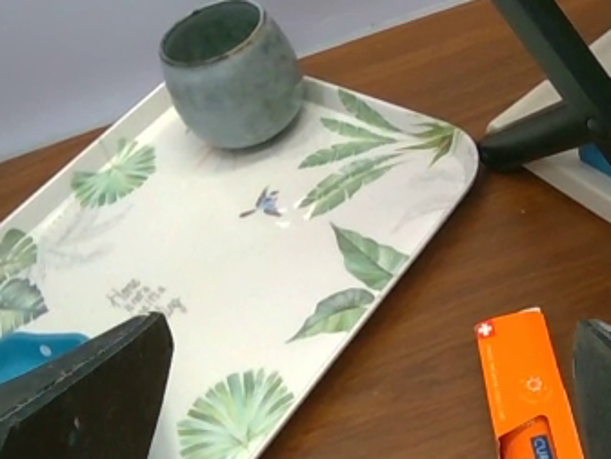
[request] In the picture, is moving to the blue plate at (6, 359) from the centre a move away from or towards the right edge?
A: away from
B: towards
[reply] A
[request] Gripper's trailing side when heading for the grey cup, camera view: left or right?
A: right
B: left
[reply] A
